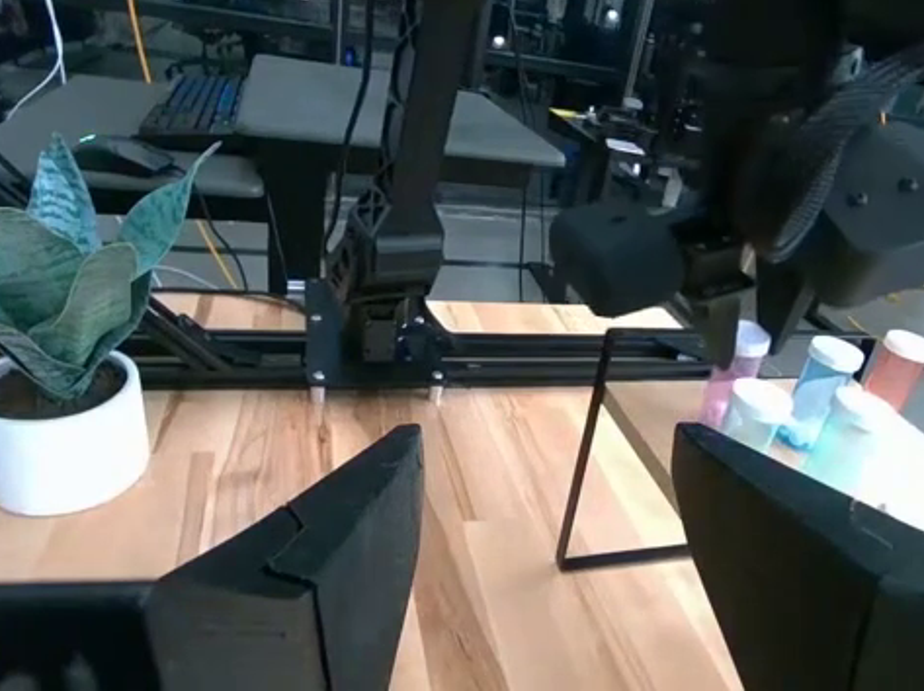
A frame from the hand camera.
After a quarter turn to the right, which edge would the white cap seen at (x=831, y=350) be closer to, the bottom or top? bottom
Measured horizontally, which is nearer the right border of the photo: the plant seen at (x=42, y=289) or the white cap seen at (x=831, y=350)? the white cap
Would tapping the plant seen at (x=42, y=289) from the right move it closer to the middle of the image? no
